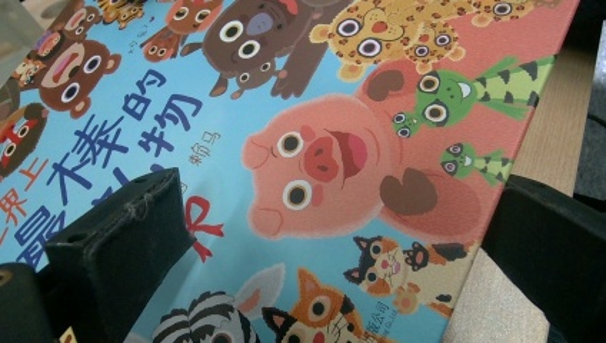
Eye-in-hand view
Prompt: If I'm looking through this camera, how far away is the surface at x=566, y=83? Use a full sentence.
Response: Measured from the camera, the surface at x=566, y=83 is 17.5 centimeters away.

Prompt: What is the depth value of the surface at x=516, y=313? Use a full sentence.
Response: Relative to the camera, the surface at x=516, y=313 sits at a depth of 11.5 centimeters.

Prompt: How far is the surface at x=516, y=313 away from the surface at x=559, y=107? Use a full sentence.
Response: distance from the surface at x=516, y=313 to the surface at x=559, y=107 is roughly 11.7 centimeters

